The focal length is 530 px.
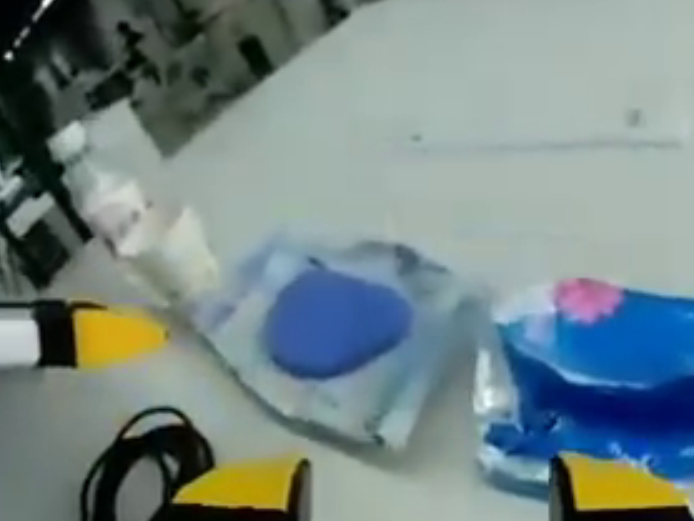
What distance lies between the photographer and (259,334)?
0.35m

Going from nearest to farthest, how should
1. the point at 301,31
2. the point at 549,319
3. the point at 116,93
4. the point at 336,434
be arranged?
the point at 549,319 < the point at 336,434 < the point at 301,31 < the point at 116,93

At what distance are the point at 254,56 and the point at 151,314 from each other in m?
4.67

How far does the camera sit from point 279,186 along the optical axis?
538 millimetres

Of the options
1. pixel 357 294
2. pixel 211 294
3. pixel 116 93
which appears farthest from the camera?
pixel 116 93

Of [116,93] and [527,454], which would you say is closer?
[527,454]

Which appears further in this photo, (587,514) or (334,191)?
(334,191)

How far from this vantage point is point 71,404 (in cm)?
41.9

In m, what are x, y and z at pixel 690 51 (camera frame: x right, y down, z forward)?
(0.301, -0.184, 0.372)

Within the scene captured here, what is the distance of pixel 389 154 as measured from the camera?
1.562 ft

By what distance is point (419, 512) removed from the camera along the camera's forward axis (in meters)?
0.21

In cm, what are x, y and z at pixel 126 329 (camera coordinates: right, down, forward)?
(-11.5, 3.7, 25.8)

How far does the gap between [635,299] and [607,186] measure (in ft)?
0.34

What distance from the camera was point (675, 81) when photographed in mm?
349

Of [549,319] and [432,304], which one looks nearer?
[549,319]

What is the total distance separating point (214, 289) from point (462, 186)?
0.20 m

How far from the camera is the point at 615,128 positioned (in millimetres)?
344

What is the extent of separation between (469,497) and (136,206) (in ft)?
1.11

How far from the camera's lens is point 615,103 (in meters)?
0.37

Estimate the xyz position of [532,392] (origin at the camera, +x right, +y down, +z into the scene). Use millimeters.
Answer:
(77, 57, 211)

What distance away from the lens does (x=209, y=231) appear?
0.54m

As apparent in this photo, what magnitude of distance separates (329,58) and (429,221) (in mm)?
587

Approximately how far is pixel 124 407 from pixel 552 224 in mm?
338
